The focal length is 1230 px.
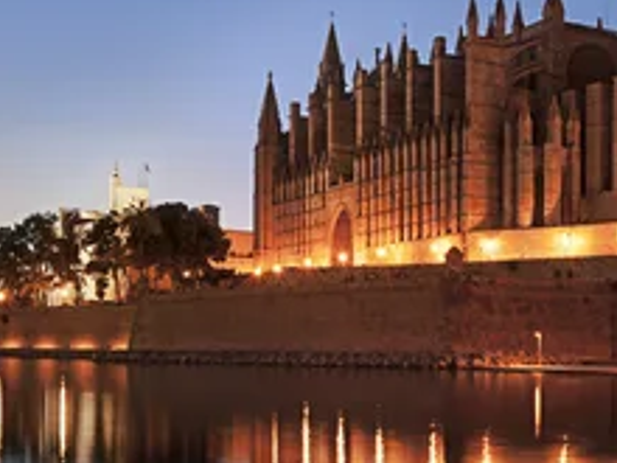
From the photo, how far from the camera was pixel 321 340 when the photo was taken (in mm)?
65756

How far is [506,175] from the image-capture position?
7920cm

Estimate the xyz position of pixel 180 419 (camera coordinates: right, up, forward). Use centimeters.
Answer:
(-256, -379, 2463)

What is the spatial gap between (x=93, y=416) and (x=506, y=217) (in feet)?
183

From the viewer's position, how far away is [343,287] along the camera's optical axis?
64.9 metres

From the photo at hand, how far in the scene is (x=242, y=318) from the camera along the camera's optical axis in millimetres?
73077

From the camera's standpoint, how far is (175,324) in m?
79.8

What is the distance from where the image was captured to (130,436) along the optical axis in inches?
819

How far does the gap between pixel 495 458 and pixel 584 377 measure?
30104 millimetres

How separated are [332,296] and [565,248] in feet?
49.9

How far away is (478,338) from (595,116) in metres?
22.9

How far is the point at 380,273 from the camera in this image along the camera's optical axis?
67.7 m

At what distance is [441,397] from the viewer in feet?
109

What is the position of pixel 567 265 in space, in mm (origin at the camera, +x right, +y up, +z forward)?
(14123, -1858, 66863)

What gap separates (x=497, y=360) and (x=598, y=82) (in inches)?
1116

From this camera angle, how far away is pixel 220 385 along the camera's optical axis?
40.7 meters

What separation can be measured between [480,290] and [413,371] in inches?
257

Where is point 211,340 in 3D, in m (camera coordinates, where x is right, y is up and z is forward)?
(-5.95, -6.77, 75.76)
